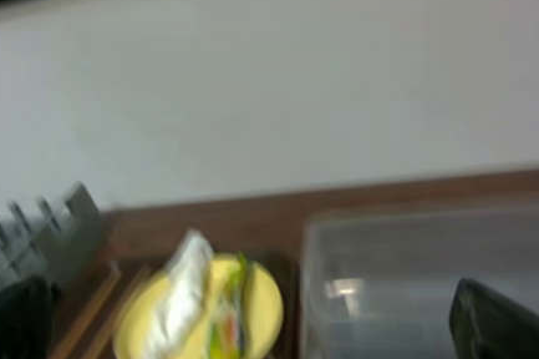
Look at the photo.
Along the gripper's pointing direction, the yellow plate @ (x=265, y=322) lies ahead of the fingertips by 24.4 centimeters.
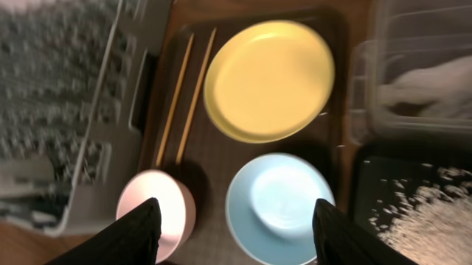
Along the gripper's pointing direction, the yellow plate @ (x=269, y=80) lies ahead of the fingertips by 27.9 centimeters.
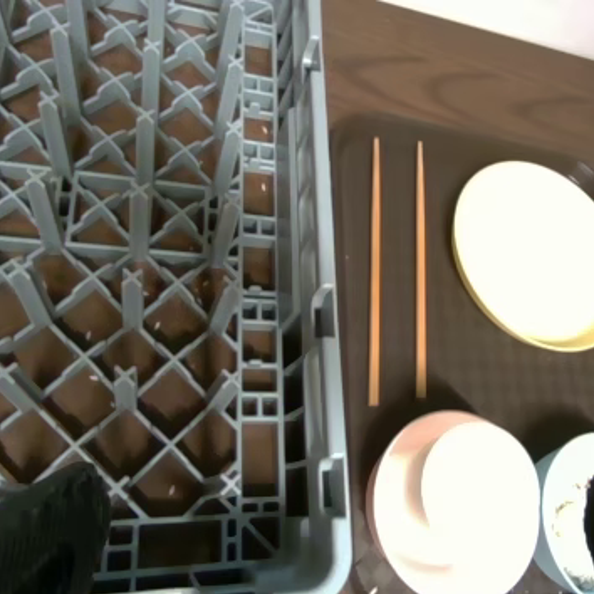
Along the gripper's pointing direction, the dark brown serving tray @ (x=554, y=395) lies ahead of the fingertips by 30.7 centimeters.
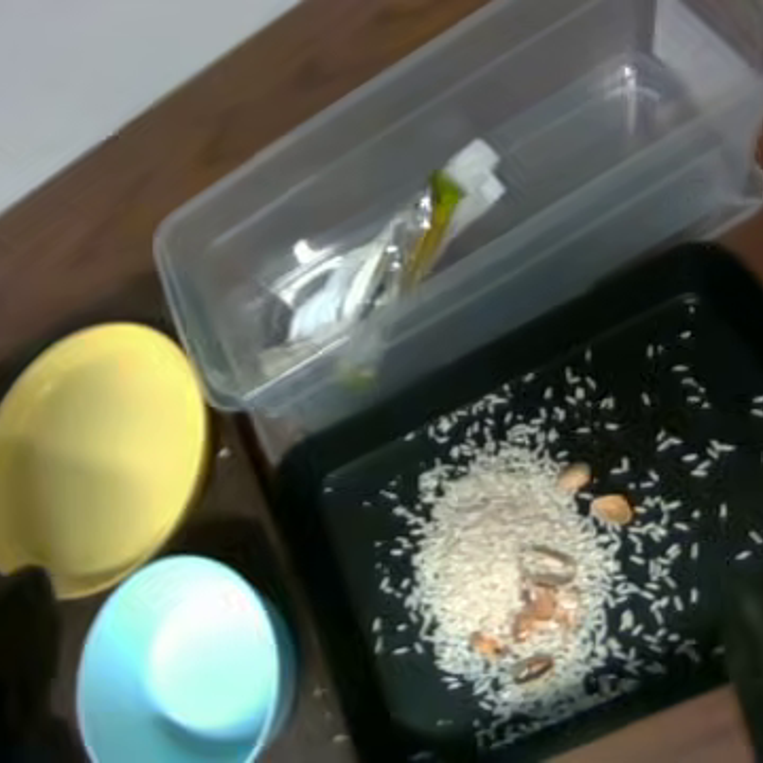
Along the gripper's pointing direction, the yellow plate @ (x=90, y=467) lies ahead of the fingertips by 32.6 centimeters.
